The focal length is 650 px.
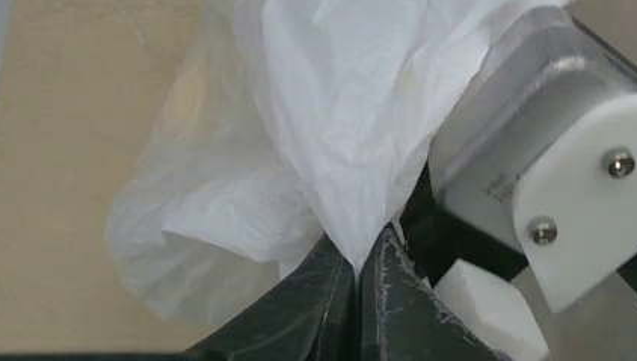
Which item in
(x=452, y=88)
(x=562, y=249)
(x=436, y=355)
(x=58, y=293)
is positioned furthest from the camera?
(x=58, y=293)

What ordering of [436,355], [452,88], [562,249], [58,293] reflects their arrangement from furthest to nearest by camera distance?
[58,293] > [452,88] > [562,249] > [436,355]

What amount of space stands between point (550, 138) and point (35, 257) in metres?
0.33

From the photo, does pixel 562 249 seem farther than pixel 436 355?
Yes

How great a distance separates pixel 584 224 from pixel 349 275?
0.150 feet

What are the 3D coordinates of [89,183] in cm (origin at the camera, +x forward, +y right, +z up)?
(37.2, -12.3, -0.1)

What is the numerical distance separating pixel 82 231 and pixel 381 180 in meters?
0.27

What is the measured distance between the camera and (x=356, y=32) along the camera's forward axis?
5.92 inches

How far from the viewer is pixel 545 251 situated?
120 millimetres

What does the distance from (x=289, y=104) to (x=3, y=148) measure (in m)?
0.29

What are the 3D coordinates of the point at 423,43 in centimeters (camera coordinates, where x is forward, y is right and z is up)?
(14.7, 2.5, 3.2)

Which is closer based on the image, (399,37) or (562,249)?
(562,249)

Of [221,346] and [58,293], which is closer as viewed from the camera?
[221,346]

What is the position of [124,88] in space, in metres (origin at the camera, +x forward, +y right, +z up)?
(0.375, -0.107, 0.052)

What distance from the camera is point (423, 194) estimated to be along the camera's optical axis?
0.13m

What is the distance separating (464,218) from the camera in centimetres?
12.4

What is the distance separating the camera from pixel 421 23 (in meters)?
0.15

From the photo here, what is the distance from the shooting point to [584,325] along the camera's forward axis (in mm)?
329

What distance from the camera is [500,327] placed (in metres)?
0.12

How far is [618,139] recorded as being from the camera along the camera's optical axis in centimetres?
10.9

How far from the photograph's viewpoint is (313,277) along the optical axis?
0.11 m

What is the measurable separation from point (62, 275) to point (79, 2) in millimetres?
153

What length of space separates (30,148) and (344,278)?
31.7 centimetres
